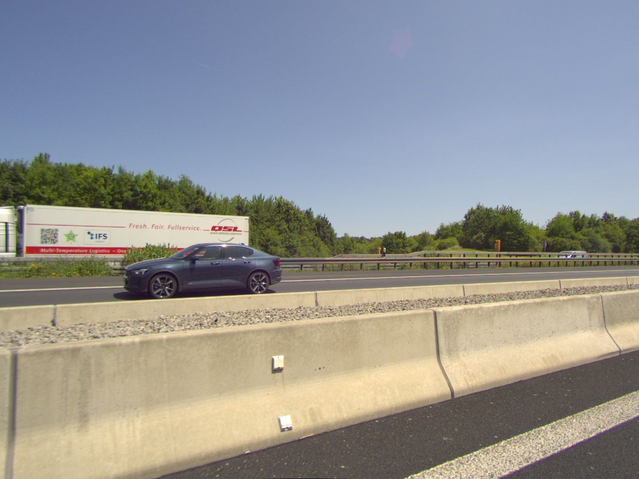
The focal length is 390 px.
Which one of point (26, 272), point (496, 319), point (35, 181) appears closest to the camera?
point (496, 319)

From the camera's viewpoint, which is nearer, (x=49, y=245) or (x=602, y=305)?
(x=602, y=305)

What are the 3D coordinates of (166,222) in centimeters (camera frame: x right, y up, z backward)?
(-1008, 108, -2563)

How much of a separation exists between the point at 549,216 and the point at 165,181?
234 feet

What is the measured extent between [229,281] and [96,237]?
16.4m

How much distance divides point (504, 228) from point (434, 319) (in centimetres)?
7362

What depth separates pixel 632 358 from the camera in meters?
5.35

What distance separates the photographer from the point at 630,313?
647 cm

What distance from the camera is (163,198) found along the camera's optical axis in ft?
172

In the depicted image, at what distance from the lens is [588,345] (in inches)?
215

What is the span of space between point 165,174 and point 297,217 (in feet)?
83.7

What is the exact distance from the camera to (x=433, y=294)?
7.61 m

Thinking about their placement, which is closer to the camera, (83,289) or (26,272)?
(83,289)

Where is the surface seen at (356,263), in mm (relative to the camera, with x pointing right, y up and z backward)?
(2370, -1460, -25140)

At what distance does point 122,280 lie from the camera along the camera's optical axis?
13.3 metres

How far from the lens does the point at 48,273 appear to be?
50.2 ft

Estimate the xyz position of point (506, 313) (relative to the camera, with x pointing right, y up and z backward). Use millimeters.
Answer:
(2209, -850, -4734)

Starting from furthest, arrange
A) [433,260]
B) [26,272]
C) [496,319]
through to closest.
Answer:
[433,260] > [26,272] > [496,319]

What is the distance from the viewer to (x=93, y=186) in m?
47.2

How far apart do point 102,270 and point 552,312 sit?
17.5 meters

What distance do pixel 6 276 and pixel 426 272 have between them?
57.9 ft

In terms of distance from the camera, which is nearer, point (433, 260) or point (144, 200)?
point (433, 260)

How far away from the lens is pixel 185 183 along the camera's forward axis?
57.8 m
